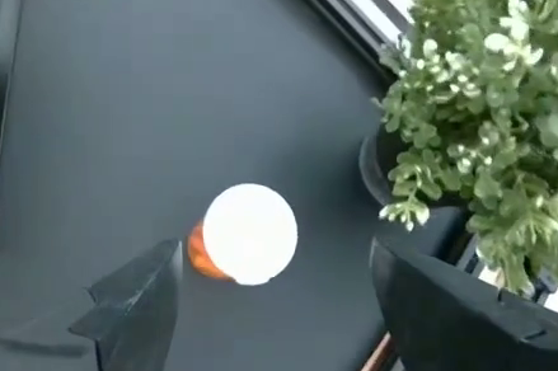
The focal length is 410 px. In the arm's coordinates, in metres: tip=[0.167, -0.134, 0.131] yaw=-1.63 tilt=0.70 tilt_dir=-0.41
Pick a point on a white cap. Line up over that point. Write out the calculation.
White cap: pixel (249, 222)
Spot straight below the gripper: (184, 282)
Gap right in the picture ~ 0.018 m
Gap up in the picture ~ 0.023 m
Picture right, in the arm's axes = (cos(yaw), sin(yaw)) = (cos(-1.63), sin(-1.63)) = (-0.059, -0.998)
Picture up, in the arm's axes = (-sin(yaw), cos(yaw)) = (0.998, -0.059)
Move = gap right * picture right + gap up * picture up = 0.018 * (-0.059, -0.998) + 0.023 * (0.998, -0.059) = (0.022, -0.019) m
Goal = tip + move = (0.167, -0.134) + (0.022, -0.019) = (0.189, -0.153) m
Distance to move = sqrt(0.022**2 + (-0.019)**2) = 0.029 m
Lined up to begin with (within 0.02 m)? 0.029 >= 0.02, so no
